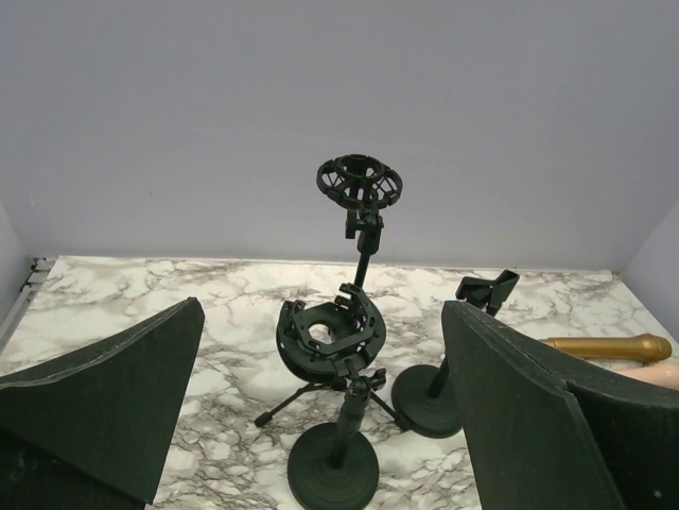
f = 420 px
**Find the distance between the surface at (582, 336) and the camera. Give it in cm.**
74 cm.

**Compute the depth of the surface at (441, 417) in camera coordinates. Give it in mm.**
557 mm.

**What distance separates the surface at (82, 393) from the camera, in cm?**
8 cm.

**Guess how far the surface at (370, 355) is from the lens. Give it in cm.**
39 cm.

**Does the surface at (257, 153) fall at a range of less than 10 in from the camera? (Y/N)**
N.

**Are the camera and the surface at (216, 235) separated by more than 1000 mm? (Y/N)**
N.

